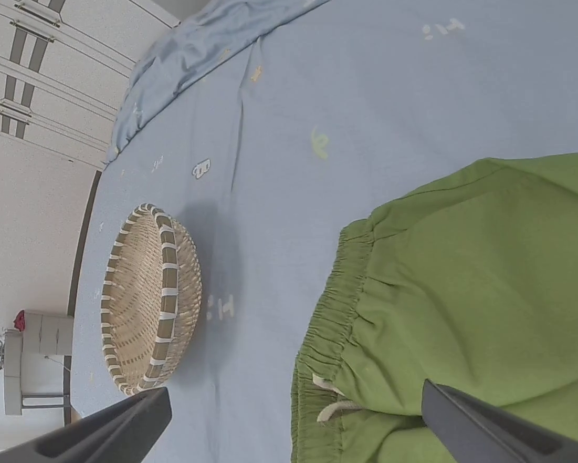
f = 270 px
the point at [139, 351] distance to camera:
15.9 in
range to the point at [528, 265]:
4.7 in
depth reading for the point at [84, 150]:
66.2 in
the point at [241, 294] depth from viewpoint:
12.3 in
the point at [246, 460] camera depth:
9.6 in
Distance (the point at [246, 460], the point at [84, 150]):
87.4 in
